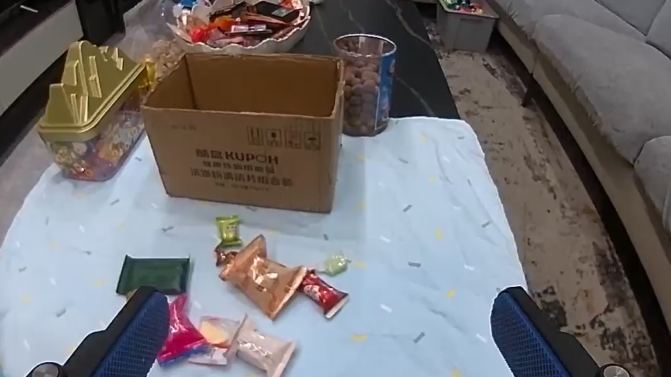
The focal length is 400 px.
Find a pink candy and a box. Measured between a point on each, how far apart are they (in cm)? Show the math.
Pink candy: at (180, 335), depth ~ 35.7 cm
Box: at (250, 133), depth ~ 43.4 cm
Difference across the image ~ 21.4 cm
Depth difference = 43.4 - 35.7 = 7.7 cm
Straight-line distance = sqrt(difference across the image**2 + depth difference**2) = sqrt(21.4**2 + 7.7**2) = 22.7 cm
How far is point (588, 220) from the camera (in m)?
1.017
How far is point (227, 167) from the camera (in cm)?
47.4
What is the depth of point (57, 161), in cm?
53.2
